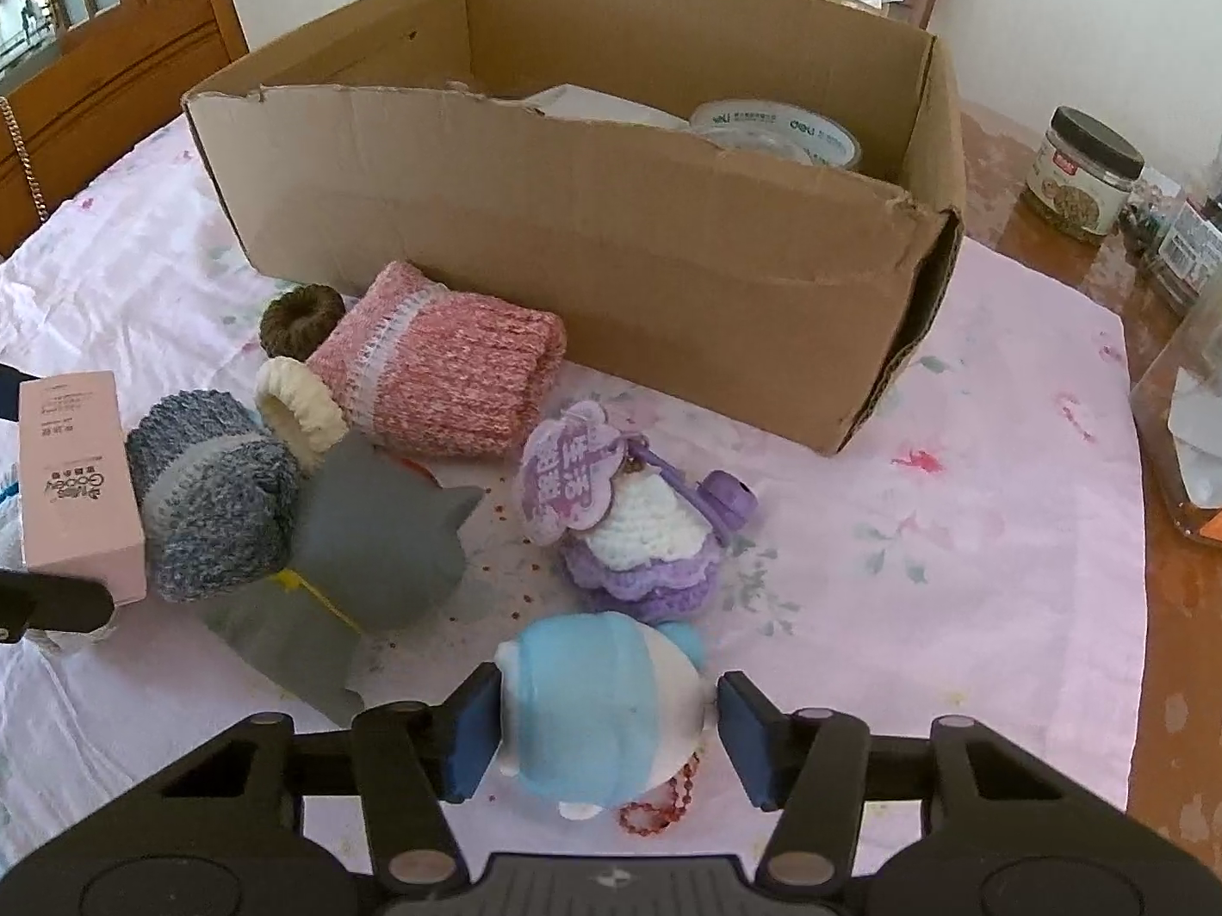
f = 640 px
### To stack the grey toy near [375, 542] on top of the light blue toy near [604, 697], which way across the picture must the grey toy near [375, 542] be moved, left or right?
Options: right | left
right

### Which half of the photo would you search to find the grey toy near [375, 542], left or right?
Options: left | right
left

